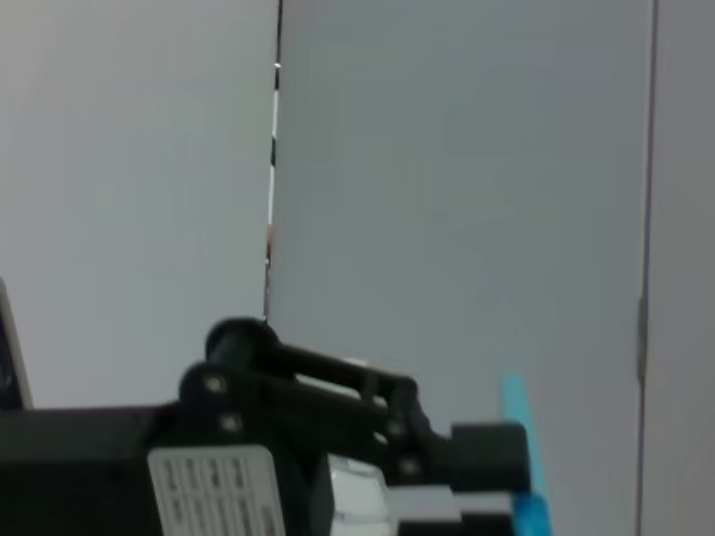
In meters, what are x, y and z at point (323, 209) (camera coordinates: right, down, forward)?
(-0.028, -0.047, 0.833)

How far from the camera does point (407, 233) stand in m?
0.747

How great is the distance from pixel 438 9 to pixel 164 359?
1.175 feet

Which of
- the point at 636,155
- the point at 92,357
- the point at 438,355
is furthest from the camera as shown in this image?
the point at 92,357

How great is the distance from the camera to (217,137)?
87.5cm

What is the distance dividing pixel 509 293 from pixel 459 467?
0.437m

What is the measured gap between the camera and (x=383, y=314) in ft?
2.512

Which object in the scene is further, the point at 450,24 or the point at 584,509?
the point at 450,24

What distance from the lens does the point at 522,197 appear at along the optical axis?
65.8cm

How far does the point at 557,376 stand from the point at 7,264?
0.413 m

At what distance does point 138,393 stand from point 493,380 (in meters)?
0.317

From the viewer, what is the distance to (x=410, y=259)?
0.743m

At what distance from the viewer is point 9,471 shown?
233 mm

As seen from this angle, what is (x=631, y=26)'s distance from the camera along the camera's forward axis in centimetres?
59.5

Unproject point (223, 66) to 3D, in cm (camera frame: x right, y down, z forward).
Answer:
(-11.4, -17.1, 87.7)

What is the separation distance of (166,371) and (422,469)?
25.48 inches

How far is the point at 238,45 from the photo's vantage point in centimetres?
88.5

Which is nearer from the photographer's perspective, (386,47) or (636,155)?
(636,155)

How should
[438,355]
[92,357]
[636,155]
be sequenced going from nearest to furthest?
1. [636,155]
2. [438,355]
3. [92,357]

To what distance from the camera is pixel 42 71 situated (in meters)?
0.786

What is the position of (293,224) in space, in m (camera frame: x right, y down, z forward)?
(-0.053, -0.036, 0.864)

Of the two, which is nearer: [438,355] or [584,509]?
[584,509]
